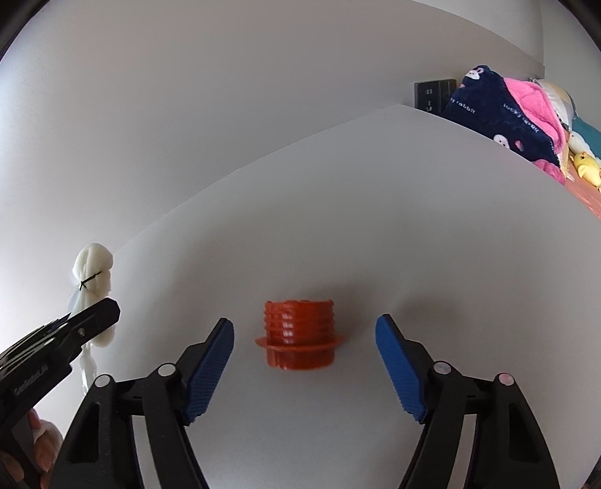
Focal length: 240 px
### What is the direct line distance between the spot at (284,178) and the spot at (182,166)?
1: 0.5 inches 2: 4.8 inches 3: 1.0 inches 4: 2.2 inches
2

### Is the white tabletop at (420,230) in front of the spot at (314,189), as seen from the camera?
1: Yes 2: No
1

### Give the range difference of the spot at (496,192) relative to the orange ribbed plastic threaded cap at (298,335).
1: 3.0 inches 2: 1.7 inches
1

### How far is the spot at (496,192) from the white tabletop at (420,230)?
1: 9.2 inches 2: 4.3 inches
2

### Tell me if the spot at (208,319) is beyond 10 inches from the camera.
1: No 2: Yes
1

